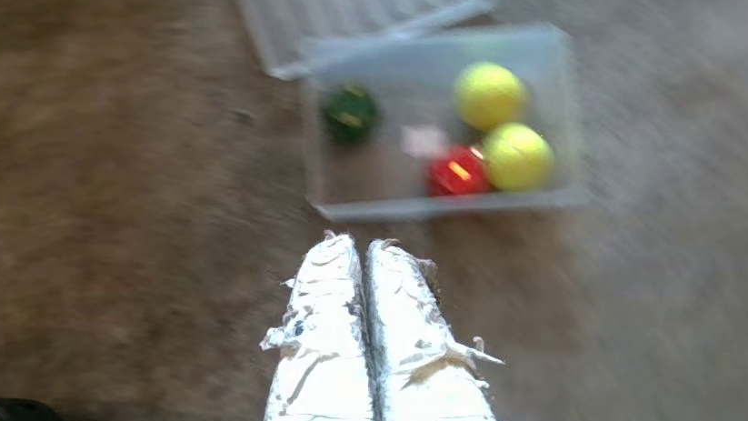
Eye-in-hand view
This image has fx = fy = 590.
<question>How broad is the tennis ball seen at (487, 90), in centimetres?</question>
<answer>6.7 centimetres</answer>
